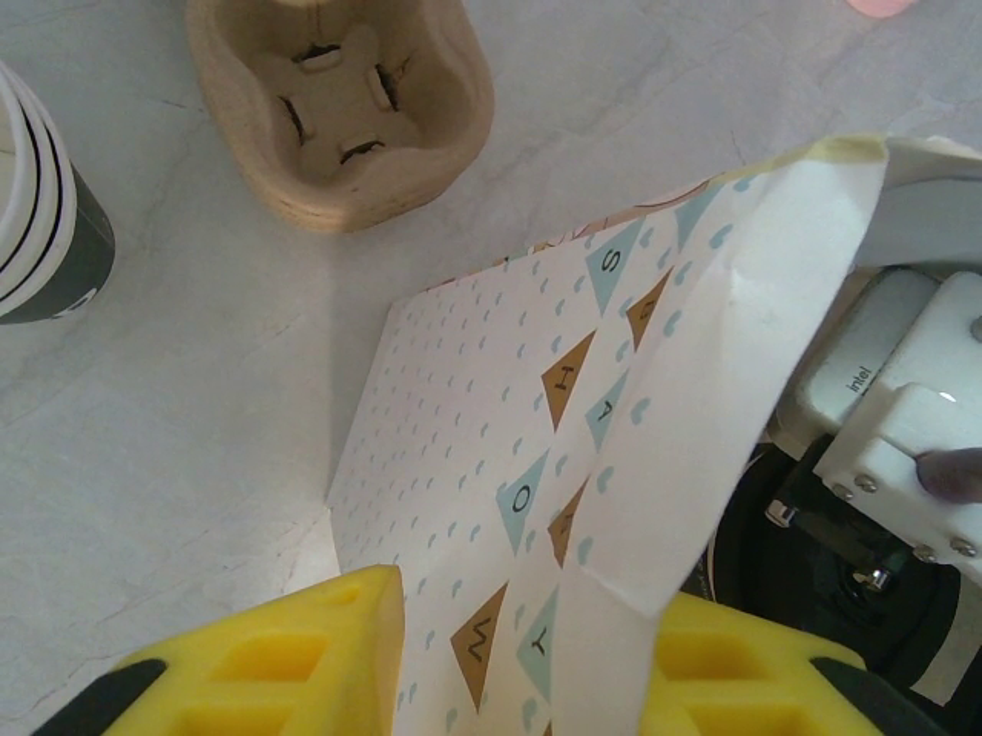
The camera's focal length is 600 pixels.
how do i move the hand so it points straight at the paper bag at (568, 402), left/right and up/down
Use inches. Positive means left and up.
-0.5, 0.9
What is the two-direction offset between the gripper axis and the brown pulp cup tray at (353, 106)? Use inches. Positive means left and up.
2.3, 2.4
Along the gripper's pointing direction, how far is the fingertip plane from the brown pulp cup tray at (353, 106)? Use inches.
8.8
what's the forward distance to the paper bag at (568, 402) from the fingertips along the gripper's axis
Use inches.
0.8
